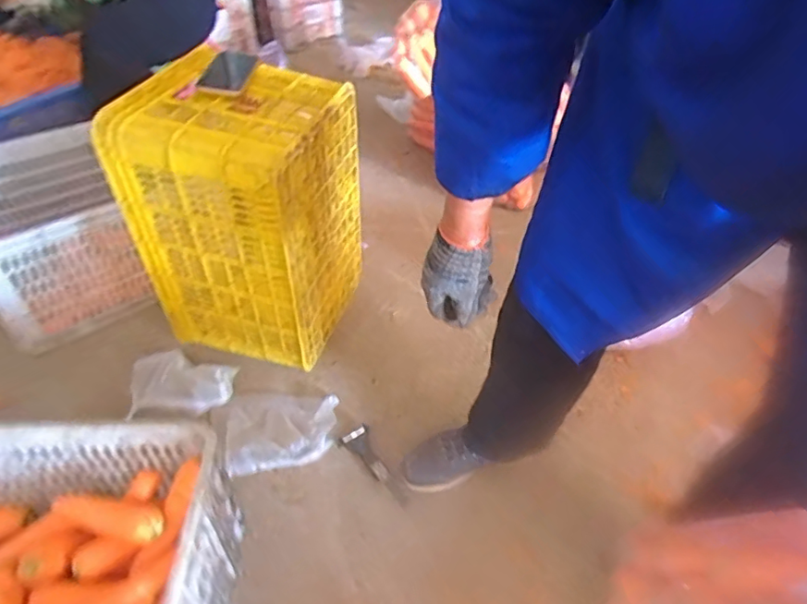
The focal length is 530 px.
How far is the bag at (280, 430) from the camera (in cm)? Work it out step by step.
Edge pixels: (222, 422), (337, 422)
Actual span ≈ 23.3 cm
Apparent span = 337 − 222 = 115 px
Depth = focal length × actual span ÷ apparent span = 530 × 23.3 ÷ 115 = 107.4 cm
